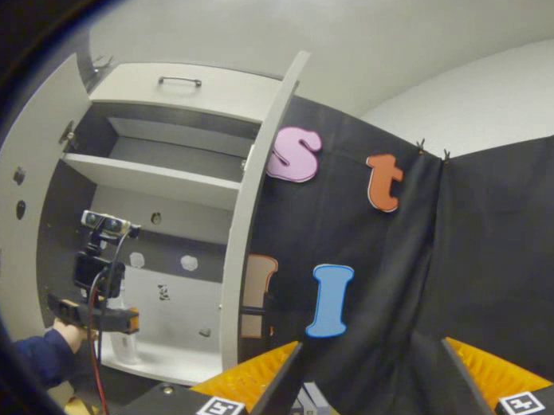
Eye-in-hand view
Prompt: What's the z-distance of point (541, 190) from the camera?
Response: 51.3 cm

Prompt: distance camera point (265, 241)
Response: 81.3 cm

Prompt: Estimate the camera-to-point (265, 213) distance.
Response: 83.2 cm

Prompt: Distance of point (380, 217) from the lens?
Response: 91.4 cm

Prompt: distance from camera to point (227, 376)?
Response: 10.2 cm

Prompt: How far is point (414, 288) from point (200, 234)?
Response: 81.9 cm

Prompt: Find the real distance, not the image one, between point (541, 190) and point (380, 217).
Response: 62.4 cm

